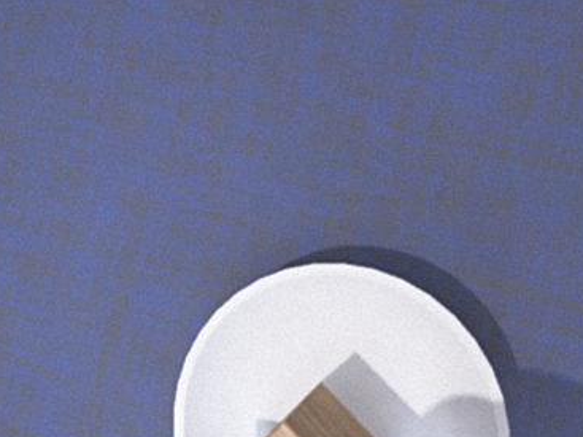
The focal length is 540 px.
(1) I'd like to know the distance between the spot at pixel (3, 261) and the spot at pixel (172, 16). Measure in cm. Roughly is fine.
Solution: 11 cm.
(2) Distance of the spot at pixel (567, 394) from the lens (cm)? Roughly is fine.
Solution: 16 cm.
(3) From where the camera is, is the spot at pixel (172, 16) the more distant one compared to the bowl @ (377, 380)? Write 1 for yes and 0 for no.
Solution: 1
